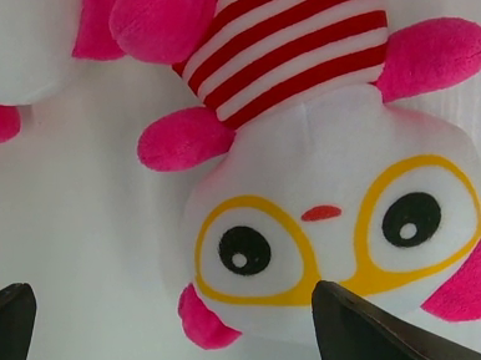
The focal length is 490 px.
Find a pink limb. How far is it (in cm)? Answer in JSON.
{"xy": [434, 54], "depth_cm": 16.9}
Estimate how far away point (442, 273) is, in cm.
18.4
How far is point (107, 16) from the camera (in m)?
0.20
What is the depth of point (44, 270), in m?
0.32
